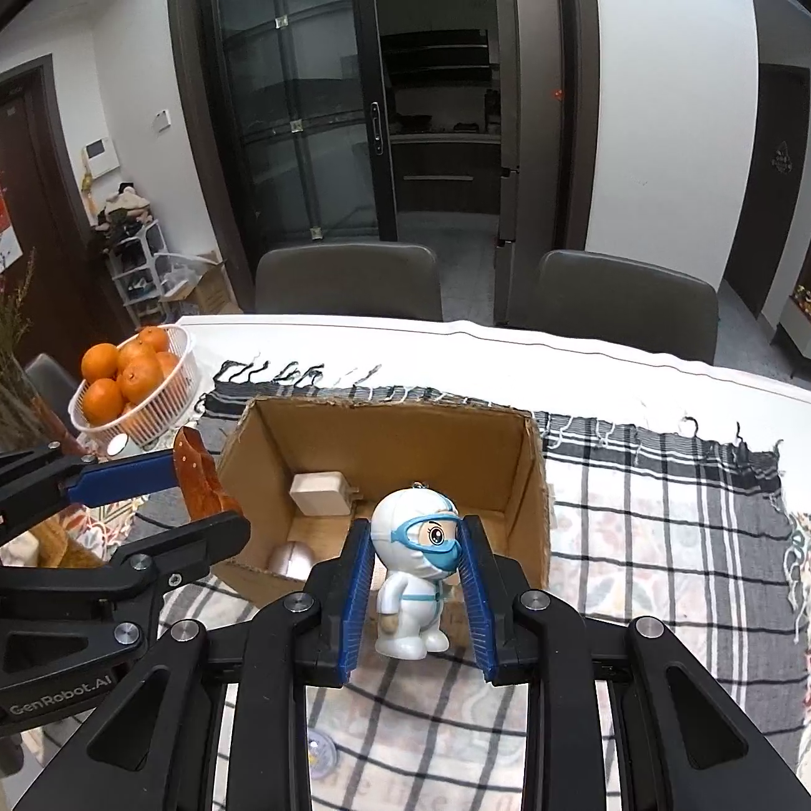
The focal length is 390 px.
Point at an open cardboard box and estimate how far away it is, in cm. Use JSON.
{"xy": [536, 493], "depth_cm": 24.2}
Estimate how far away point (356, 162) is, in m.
1.213
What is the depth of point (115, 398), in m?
0.426
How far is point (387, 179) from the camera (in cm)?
123.6
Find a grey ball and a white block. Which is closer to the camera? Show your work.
Grey ball: pixel (291, 559), depth ≈ 32.3 cm
White block: pixel (321, 493), depth ≈ 35.7 cm
Compare the depths: 32.3 < 35.7
Closer to the camera: grey ball
